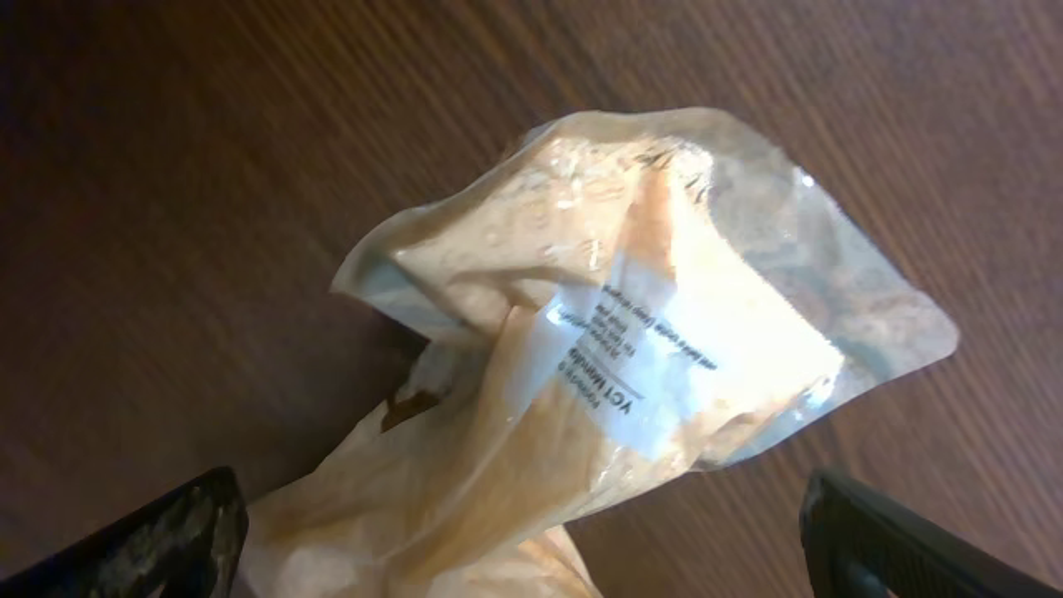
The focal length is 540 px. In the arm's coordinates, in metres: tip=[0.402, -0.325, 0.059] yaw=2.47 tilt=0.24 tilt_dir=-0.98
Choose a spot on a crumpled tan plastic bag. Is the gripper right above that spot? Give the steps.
Crumpled tan plastic bag: at (631, 348)
Where the gripper would land: (551, 422)
Error right in the picture ≈ 0.015 m
Error up in the picture ≈ 0.018 m
Picture right, in the arm's axes = (cos(yaw), sin(yaw)) = (cos(2.47), sin(2.47)) = (-0.783, 0.622)
Picture up, in the arm's axes = (-sin(yaw), cos(yaw)) = (-0.622, -0.783)
Move = error right * picture right + error up * picture up = 0.015 * (-0.783, 0.622) + 0.018 * (-0.622, -0.783) = (-0.023, -0.005) m
Target = tip + move = (0.402, -0.325) + (-0.023, -0.005) = (0.379, -0.330) m
Length of the move = sqrt((-0.023)^2 + (-0.005)^2) = 0.024 m
Lined up (within 0.02 m)? 0.024 >= 0.02, so no
